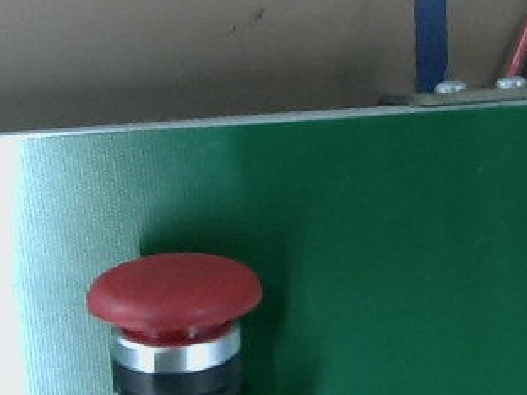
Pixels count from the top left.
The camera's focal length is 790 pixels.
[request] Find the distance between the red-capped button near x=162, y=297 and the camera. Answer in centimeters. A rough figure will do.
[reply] 17
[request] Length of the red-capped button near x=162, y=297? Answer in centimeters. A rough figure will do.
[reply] 4
